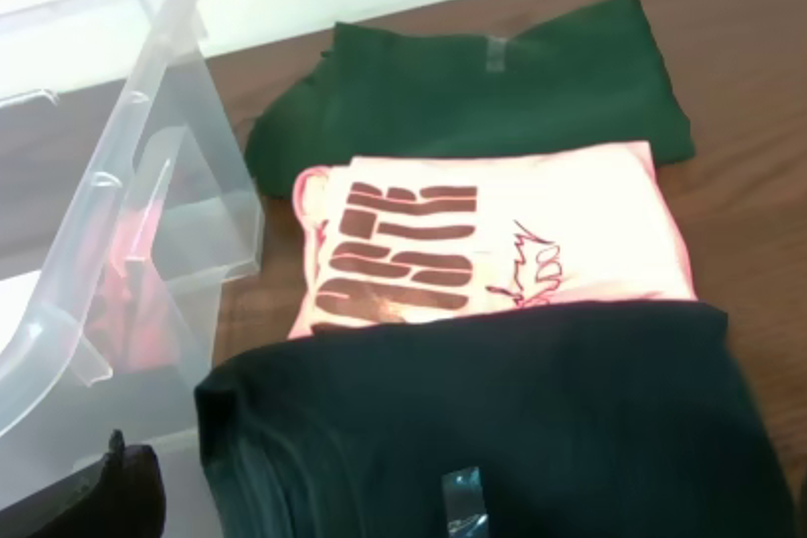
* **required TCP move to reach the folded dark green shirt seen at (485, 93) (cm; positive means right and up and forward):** [0.2, 0.3, 34.7]
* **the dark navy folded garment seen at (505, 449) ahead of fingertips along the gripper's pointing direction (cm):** 9.3
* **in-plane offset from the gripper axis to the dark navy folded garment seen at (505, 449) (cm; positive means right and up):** [0.8, -6.9]
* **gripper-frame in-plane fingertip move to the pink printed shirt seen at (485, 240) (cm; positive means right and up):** [0.2, -4.1]
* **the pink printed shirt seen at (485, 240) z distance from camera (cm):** 29.8
